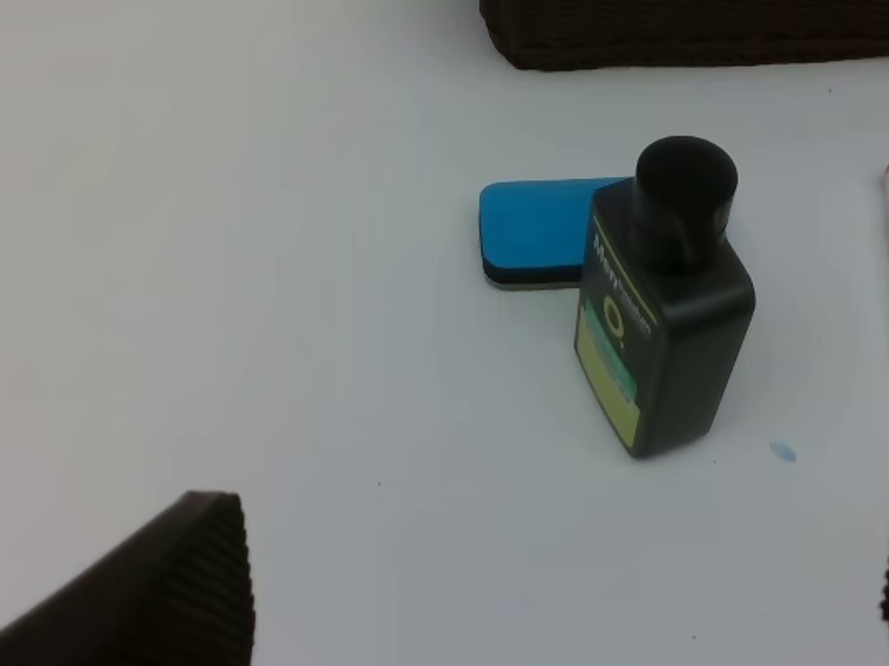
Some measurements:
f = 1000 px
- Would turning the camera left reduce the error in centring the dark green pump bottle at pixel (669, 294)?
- No.
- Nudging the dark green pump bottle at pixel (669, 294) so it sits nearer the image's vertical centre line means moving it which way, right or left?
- Left.
